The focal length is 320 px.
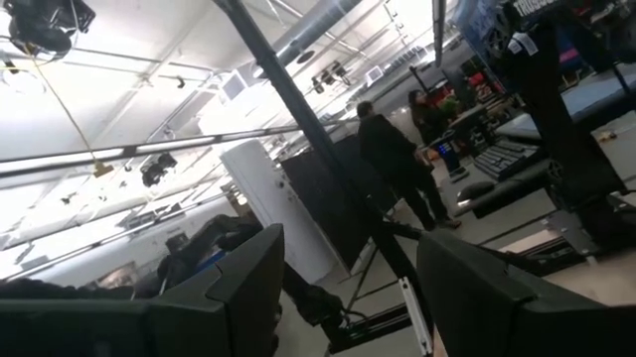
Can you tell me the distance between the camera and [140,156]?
293.8 cm

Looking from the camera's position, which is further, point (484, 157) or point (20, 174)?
point (20, 174)

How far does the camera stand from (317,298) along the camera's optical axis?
817mm

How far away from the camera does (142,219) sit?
15.569ft

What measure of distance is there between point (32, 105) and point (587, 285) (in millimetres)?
3707

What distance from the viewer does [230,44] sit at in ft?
12.004

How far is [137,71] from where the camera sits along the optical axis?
318.2 centimetres

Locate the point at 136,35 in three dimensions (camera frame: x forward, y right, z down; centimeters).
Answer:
(279.8, -159.2, -127.6)

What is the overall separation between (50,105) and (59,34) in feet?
3.674

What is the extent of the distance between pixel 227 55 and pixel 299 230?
103.07 inches

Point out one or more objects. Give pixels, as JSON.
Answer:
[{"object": "person", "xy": [393, 160]}]

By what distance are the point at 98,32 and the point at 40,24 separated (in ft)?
2.203

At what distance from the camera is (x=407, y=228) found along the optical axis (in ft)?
2.269

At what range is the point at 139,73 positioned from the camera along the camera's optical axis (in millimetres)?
3216

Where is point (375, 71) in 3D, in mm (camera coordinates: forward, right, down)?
(5158, 925, -1742)

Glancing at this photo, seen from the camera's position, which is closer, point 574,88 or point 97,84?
point 574,88

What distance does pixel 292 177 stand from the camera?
4.659 meters

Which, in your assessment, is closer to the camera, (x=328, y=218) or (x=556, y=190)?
(x=556, y=190)
